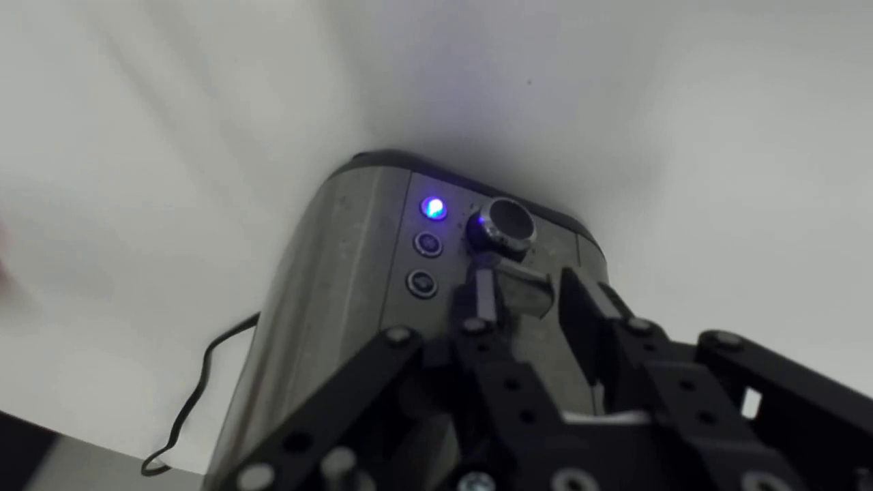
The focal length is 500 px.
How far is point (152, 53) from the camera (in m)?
0.218
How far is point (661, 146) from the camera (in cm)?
23.0
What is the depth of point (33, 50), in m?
0.221
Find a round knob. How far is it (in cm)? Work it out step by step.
Pixel: (501, 229)
Edges: (470, 219), (535, 234)
Span in the image = sqrt((535 - 470)^2 + (234 - 219)^2) = 67 px
Actual span: about 2.7 cm
Depth = focal length * actual span / span in the image = 500 * 2.7 / 67 = 20.1 cm
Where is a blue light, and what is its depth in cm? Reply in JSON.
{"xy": [432, 205], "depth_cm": 20.4}
